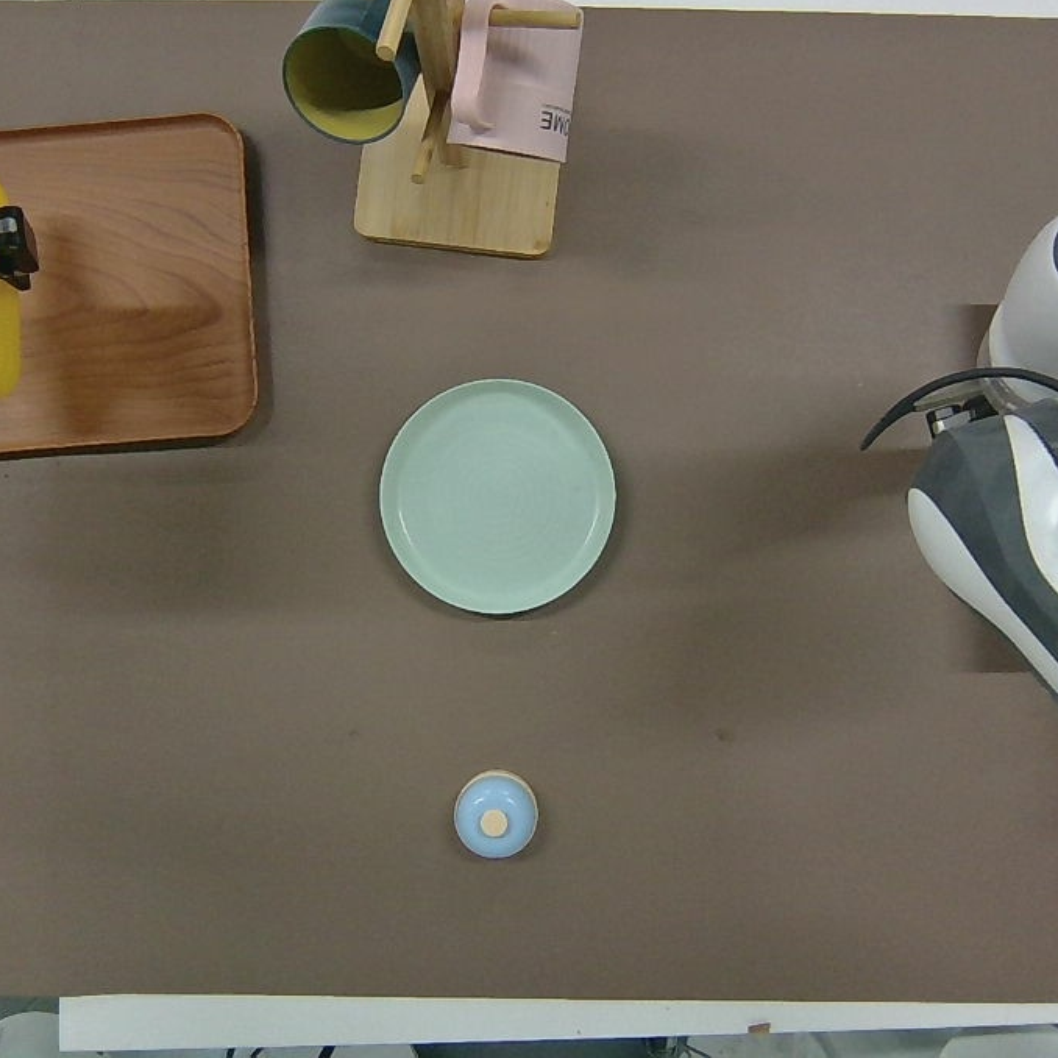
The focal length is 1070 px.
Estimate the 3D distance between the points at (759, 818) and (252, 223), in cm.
62.3
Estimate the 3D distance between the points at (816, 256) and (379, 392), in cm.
37.3
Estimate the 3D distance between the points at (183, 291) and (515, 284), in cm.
26.7
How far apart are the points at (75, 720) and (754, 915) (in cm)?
54.6
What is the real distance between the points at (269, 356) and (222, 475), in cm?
10.2
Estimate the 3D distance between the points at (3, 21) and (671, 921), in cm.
90.3
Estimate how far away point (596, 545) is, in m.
0.84
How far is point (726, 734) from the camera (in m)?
0.84
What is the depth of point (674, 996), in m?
0.82
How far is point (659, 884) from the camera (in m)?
0.82
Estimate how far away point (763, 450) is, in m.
0.86
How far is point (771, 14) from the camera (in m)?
0.89
